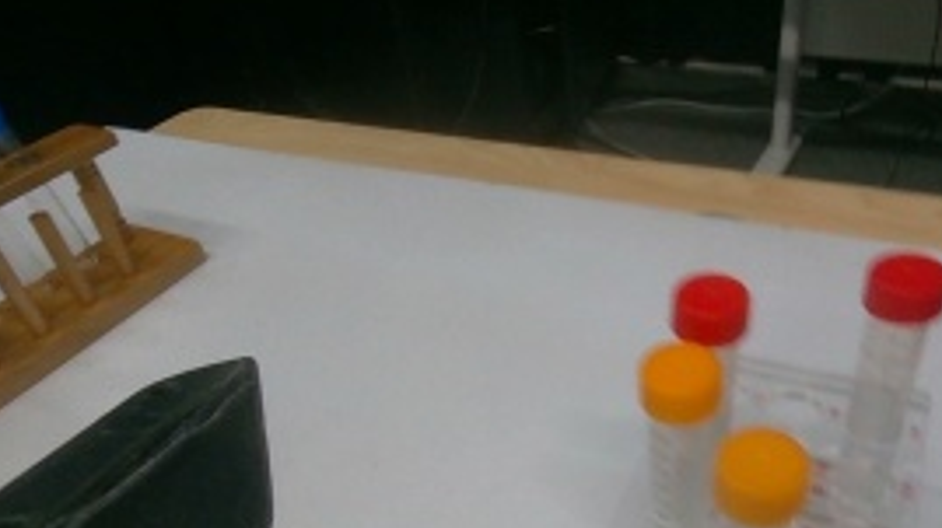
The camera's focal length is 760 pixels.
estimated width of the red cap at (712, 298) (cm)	1.9
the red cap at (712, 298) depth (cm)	19.9
